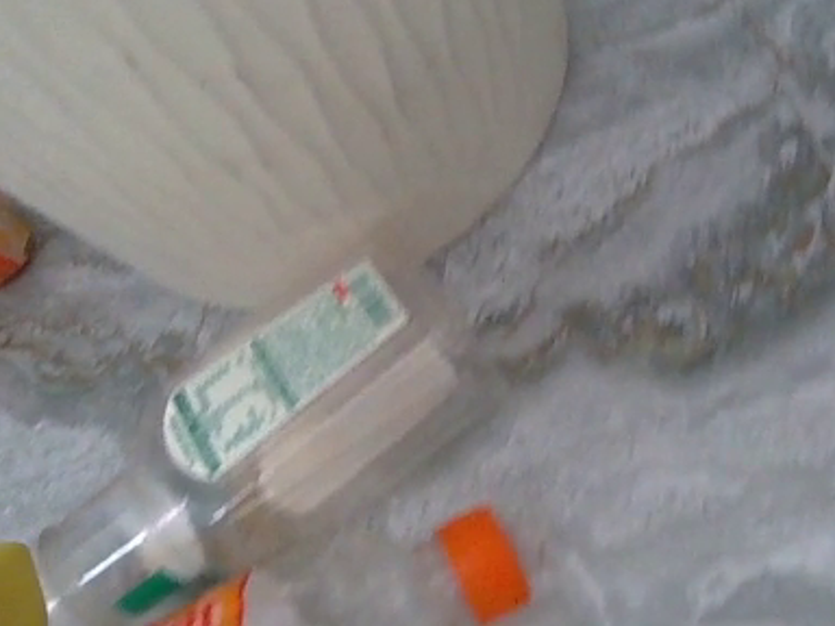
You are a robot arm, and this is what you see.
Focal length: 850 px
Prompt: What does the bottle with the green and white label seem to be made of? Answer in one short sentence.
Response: It seems to be made of clear plastic.

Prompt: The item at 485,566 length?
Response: 3.0cm

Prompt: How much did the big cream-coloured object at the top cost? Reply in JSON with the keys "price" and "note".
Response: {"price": null, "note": "The photo doesn't show what it cost, so I can't tell."}

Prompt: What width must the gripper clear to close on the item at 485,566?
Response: 1.8cm

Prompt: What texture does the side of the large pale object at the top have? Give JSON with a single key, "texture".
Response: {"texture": "wavy ridges"}

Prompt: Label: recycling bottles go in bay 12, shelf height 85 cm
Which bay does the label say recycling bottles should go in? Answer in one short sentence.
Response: The label says they go in bay 12.

